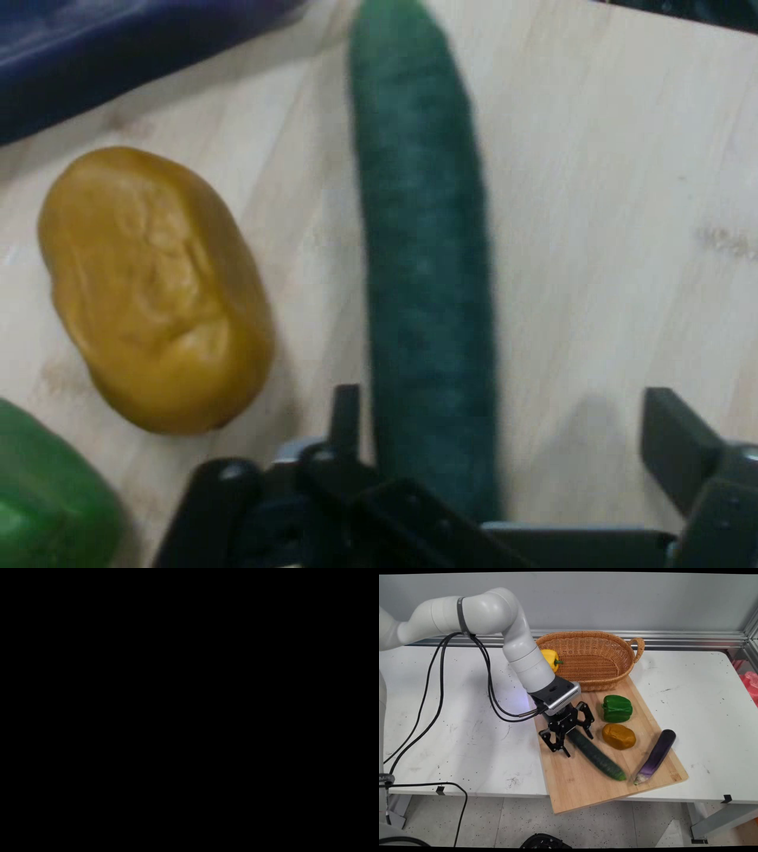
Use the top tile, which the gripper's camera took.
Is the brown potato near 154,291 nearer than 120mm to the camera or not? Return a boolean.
false
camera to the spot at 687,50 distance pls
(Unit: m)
about 0.236m
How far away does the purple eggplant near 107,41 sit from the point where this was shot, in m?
about 0.243m
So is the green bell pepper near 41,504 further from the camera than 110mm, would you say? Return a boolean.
true
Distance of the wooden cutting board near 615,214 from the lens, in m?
about 0.226m
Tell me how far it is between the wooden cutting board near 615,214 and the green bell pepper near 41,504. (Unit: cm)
about 18.7cm
